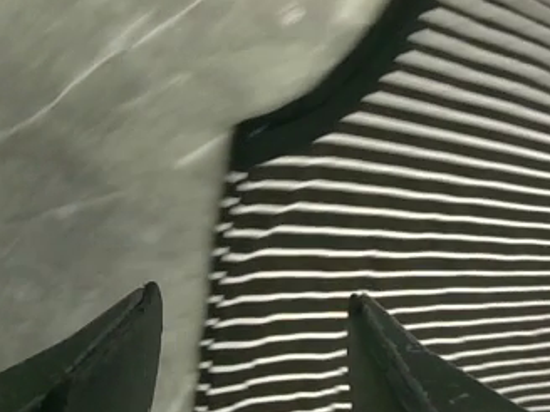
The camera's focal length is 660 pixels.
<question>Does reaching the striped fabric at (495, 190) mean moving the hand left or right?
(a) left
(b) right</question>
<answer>b</answer>
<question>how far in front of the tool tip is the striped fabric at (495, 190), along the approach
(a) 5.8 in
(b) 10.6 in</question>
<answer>a</answer>
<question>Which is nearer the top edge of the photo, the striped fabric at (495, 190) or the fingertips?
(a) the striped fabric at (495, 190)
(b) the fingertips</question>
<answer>a</answer>
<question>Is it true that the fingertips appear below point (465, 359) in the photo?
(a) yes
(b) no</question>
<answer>b</answer>
